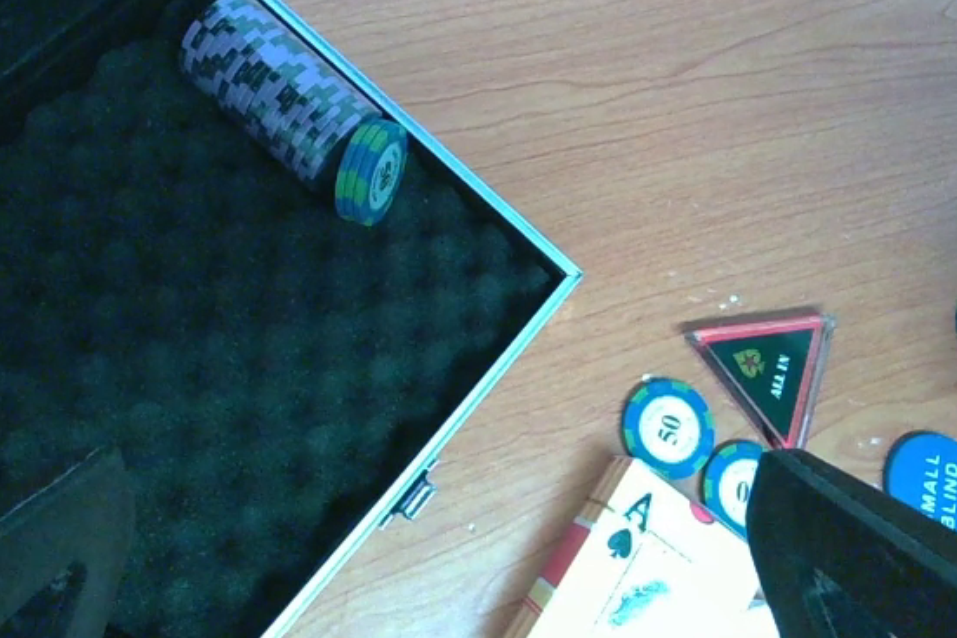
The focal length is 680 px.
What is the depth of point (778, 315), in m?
0.301
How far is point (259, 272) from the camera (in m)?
0.256
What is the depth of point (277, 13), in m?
0.267
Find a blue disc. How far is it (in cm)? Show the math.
Pixel: (667, 416)
Edge pixels: (628, 400), (711, 453)
Size in pixels = sqrt((711 - 628)**2 + (453 - 400)**2) = 98 px
Real size ~ 4.1 cm
Distance = focal length * real size / size in pixels = 680 * 4.1 / 98 = 28.4 cm
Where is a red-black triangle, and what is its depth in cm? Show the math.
Pixel: (766, 360)
Edge pixels: (760, 319), (760, 433)
Size in pixels = 433 - 319 = 114 px
Real size ~ 4.9 cm
Distance = focal length * real size / size in pixels = 680 * 4.9 / 114 = 29.2 cm
